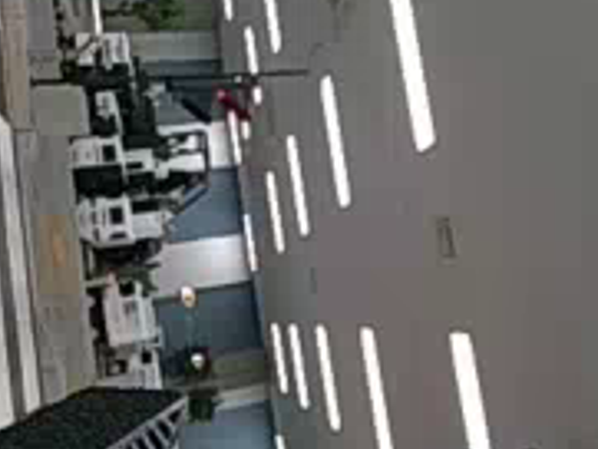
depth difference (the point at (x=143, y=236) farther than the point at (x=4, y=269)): 4.43 m
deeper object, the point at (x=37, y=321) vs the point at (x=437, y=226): The point at (x=37, y=321)
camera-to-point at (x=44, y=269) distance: 6.75 m
